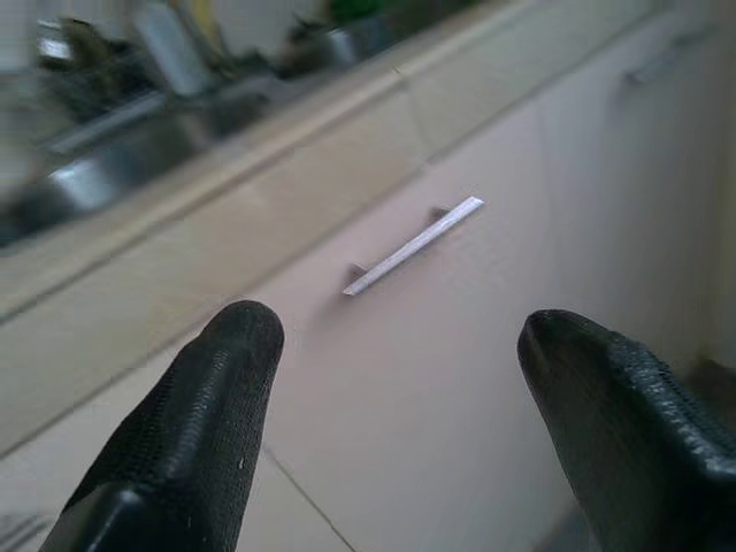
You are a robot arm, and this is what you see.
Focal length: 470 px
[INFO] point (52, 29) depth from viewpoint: 19.6 inches
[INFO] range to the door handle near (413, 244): 15.8 inches
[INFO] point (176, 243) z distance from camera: 12.2 inches
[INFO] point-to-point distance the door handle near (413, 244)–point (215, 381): 13.5 inches
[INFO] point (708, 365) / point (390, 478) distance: 30.7 inches
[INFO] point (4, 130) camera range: 26.7 inches
